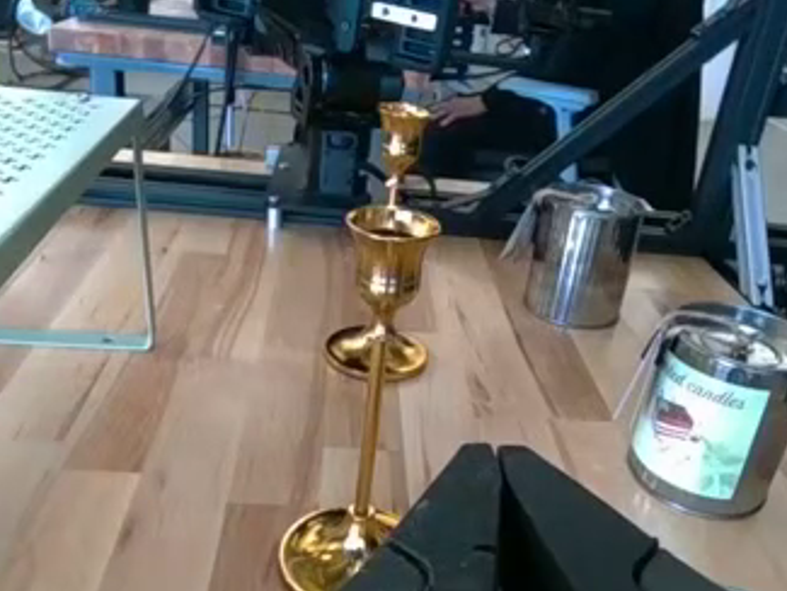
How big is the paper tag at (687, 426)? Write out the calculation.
Physical span ≈ 5.5 cm
Opposite edges: (644, 411), (749, 449)
Span in pixels = √((749 - 644)² + (449 - 411)²) = 112 px
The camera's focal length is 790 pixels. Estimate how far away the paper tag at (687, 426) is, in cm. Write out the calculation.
Depth = focal length · physical span / span in pixels = 790 · 5.5 / 112 = 38.8 cm
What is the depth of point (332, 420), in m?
0.451
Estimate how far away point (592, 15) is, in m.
1.871
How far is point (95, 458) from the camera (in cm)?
39.6
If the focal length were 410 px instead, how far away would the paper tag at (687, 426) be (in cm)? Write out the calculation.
Depth = focal length · physical span / span in pixels = 410 · 5.5 / 112 = 20.1 cm
